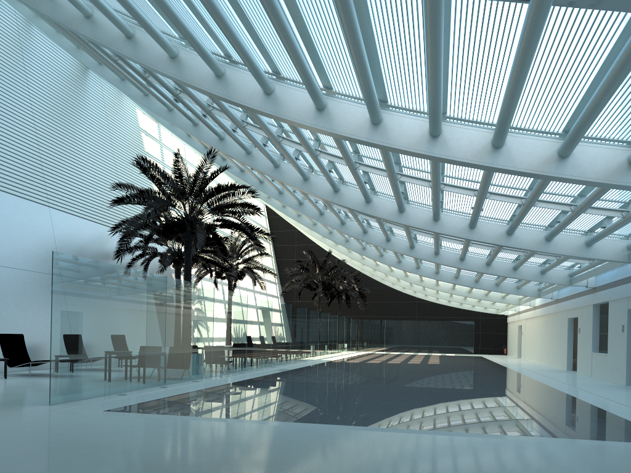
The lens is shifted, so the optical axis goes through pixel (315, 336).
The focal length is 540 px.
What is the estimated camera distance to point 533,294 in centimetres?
2522

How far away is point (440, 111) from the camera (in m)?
7.49

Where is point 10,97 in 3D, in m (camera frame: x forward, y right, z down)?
(18.38, -10.45, -8.18)

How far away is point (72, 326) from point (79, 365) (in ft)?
2.44

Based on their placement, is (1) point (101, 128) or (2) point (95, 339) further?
(1) point (101, 128)

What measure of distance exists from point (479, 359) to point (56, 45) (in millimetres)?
28045

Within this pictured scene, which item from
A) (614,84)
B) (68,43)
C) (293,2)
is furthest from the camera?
(68,43)

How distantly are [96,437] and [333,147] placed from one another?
328 inches

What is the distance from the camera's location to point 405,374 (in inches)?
754

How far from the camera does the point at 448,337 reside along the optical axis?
4304 centimetres

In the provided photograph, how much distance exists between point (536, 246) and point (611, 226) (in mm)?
2394

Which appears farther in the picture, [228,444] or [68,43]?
[68,43]

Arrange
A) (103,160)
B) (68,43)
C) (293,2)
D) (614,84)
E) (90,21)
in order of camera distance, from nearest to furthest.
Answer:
(614,84), (293,2), (90,21), (68,43), (103,160)

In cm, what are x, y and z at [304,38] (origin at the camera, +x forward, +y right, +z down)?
(735, -15, -408)

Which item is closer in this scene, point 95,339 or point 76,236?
point 95,339

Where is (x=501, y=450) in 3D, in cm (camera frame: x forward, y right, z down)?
(630, 218, 134)

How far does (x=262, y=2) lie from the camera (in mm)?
5971

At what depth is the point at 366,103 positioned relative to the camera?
7855mm

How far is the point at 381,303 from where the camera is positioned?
149 feet

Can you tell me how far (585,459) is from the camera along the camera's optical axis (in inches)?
232

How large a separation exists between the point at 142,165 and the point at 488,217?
10210mm

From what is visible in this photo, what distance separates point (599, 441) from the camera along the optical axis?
722 cm

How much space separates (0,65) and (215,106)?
1081cm
